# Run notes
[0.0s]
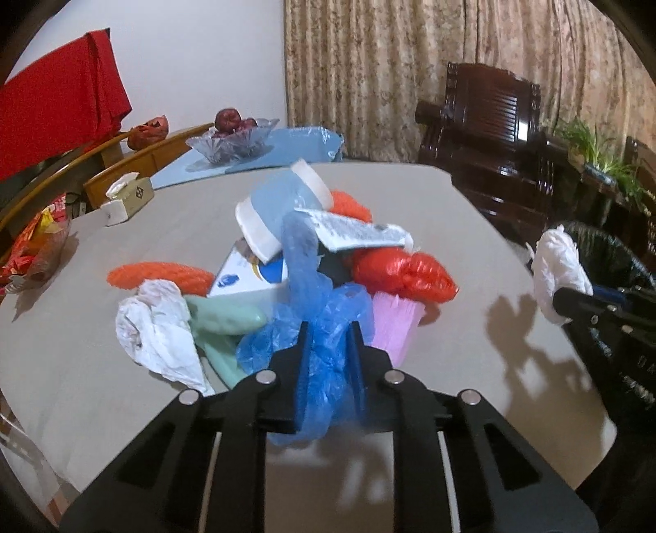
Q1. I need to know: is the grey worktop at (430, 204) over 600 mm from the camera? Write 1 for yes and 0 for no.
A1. 0

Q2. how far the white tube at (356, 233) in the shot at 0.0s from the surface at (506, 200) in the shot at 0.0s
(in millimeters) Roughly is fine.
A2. Approximately 1269 mm

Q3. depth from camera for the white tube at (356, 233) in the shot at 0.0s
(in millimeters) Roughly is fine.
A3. Approximately 191 mm

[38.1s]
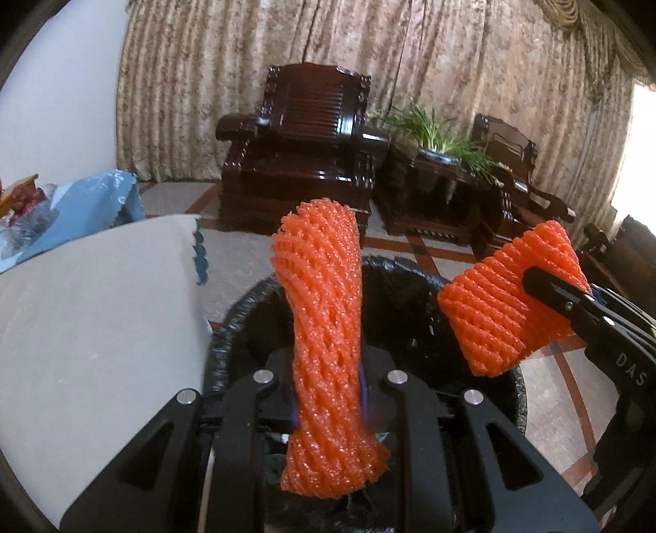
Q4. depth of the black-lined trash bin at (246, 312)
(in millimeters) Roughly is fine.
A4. Approximately 239 mm

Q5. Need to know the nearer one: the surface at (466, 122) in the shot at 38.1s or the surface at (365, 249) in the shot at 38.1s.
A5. The surface at (365, 249) in the shot at 38.1s

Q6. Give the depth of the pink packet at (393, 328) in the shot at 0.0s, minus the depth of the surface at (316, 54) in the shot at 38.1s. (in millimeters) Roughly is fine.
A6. -1156 mm

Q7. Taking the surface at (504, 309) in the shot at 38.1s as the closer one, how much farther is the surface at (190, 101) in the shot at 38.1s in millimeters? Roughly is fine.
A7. Approximately 1380 mm

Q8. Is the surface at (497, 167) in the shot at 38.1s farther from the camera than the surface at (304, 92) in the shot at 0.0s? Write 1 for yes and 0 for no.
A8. 0

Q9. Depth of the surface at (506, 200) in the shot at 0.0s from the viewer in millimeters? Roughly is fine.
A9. Approximately 1031 mm

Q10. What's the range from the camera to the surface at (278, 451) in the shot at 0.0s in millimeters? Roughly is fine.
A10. Approximately 124 mm

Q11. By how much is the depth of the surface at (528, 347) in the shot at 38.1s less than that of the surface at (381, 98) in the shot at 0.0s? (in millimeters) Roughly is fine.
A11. 1676 mm

